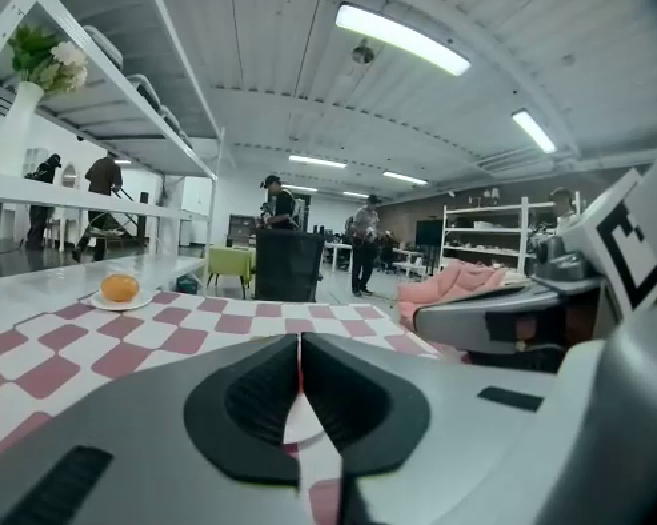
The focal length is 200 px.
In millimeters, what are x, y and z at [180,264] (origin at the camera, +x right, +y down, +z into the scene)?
(-1165, 40, 1343)

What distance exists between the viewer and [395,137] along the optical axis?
330.6 cm

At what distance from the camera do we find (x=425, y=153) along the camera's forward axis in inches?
149.16

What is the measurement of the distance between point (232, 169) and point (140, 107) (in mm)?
4608

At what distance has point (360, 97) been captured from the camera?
227.3 centimetres

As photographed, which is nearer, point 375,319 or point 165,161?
point 375,319

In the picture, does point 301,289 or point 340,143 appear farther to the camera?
point 340,143

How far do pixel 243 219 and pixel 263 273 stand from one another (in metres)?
3.709

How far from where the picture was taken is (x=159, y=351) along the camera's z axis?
0.240 meters

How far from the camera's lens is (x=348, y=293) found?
3461 mm

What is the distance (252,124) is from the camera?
2988 mm

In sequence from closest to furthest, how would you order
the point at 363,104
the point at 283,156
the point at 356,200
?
the point at 363,104, the point at 283,156, the point at 356,200

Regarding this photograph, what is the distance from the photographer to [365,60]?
120.5 cm

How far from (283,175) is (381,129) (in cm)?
272.0

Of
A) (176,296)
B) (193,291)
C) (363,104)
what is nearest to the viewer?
(176,296)

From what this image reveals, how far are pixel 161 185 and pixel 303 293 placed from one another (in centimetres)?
168.7

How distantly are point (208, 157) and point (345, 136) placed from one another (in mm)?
3301

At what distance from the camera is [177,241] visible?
1.732 meters

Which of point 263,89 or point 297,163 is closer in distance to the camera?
point 263,89

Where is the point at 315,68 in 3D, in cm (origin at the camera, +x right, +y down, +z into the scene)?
(-7.9, -223.2, 171.3)

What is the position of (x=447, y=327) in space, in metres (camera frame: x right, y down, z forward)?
(0.084, 0.046, 0.133)

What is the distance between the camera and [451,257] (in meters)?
4.970

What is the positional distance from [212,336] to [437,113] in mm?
3683
